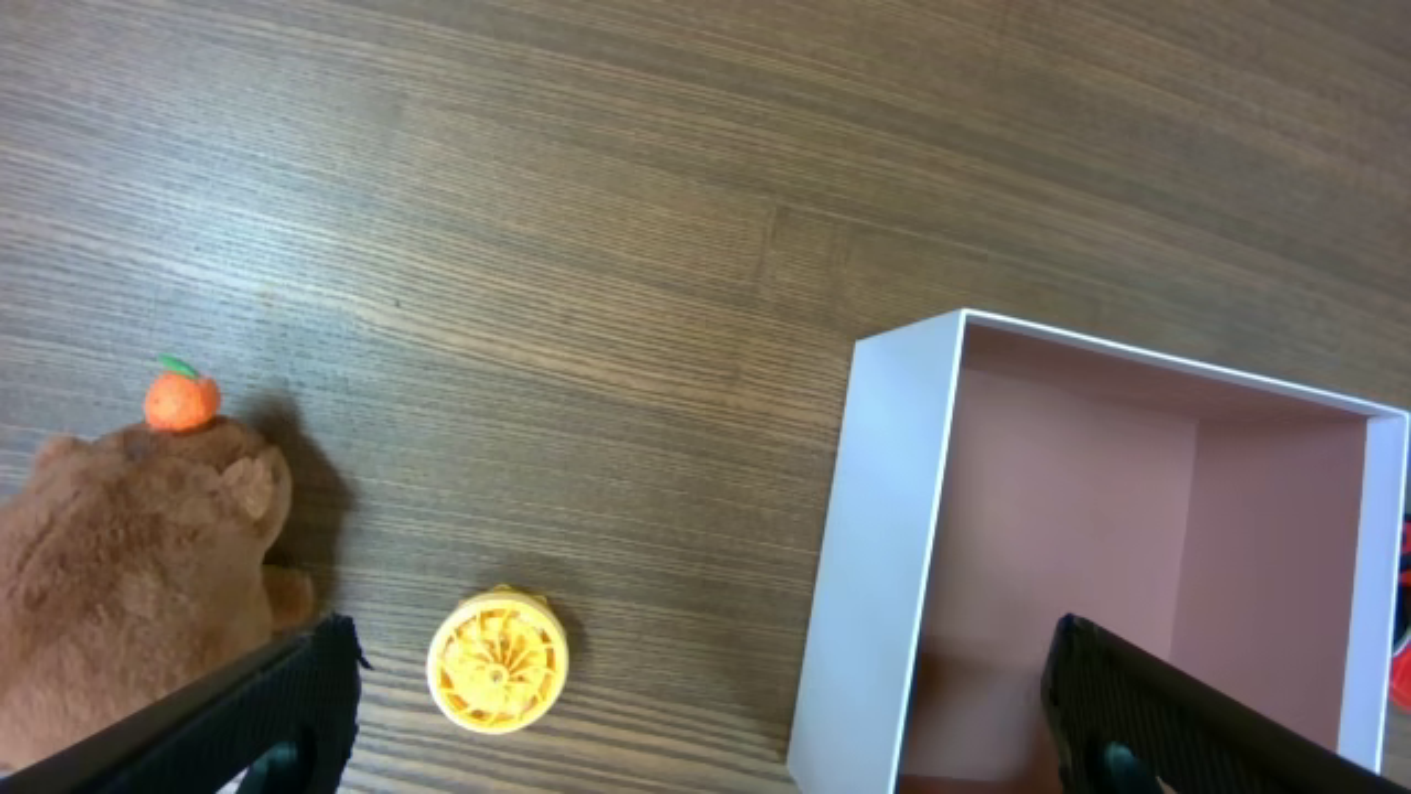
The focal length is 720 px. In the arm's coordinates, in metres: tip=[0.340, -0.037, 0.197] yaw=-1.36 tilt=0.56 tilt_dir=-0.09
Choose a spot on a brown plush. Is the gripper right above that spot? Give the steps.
Brown plush: pixel (144, 517)
Going straight down, the gripper lands at: (614, 514)
Offset right in the picture ≈ -0.142 m
Offset up in the picture ≈ 0.006 m
Picture right, in the arm's axes = (cos(yaw), sin(yaw)) = (cos(-1.36), sin(-1.36)) = (0.209, -0.978)
Picture up, in the arm's axes = (-sin(yaw), cos(yaw)) = (0.978, 0.209)
Move = offset right × picture right + offset up × picture up = -0.142 × (0.209, -0.978) + 0.006 × (0.978, 0.209) = (-0.024, 0.140) m
Target = tip + move = (0.340, -0.037) + (-0.024, 0.140) = (0.316, 0.103) m
Distance to move = √((-0.024)² + 0.140²) = 0.142 m
Lined up (within 0.02 m)? 0.142 ≥ 0.02, so no
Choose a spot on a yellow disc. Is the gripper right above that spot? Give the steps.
Yellow disc: pixel (497, 658)
Going straight down, the gripper lands at: (614, 514)
Offset right in the picture ≈ -0.045 m
Offset up in the picture ≈ -0.051 m
Picture right, in the arm's axes = (cos(yaw), sin(yaw)) = (cos(-1.36), sin(-1.36)) = (0.209, -0.978)
Picture up, in the arm's axes = (-sin(yaw), cos(yaw)) = (0.978, 0.209)
Move = offset right × picture right + offset up × picture up = -0.045 × (0.209, -0.978) + (-0.051) × (0.978, 0.209) = (-0.059, 0.033) m
Target = tip + move = (0.340, -0.037) + (-0.059, 0.033) = (0.281, -0.004) m
Distance to move = √((-0.059)² + 0.033²) = 0.068 m
Lined up (within 0.02 m)? 0.068 ≥ 0.02, so no
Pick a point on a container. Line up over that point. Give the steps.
Container: pixel (1154, 492)
Going straight down, the gripper lands at: (614, 514)
Offset right in the picture ≈ 0.264 m
Offset up in the picture ≈ 0.008 m
Picture right, in the arm's axes = (cos(yaw), sin(yaw)) = (cos(-1.36), sin(-1.36)) = (0.209, -0.978)
Picture up, in the arm's axes = (-sin(yaw), cos(yaw)) = (0.978, 0.209)
Move = offset right × picture right + offset up × picture up = 0.264 × (0.209, -0.978) + 0.008 × (0.978, 0.209) = (0.063, -0.257) m
Target = tip + move = (0.340, -0.037) + (0.063, -0.257) = (0.403, -0.294) m
Distance to move = √(0.063² + (-0.257)²) = 0.265 m
Lined up before the move (within 0.02 m)? 0.265 ≥ 0.02, so no
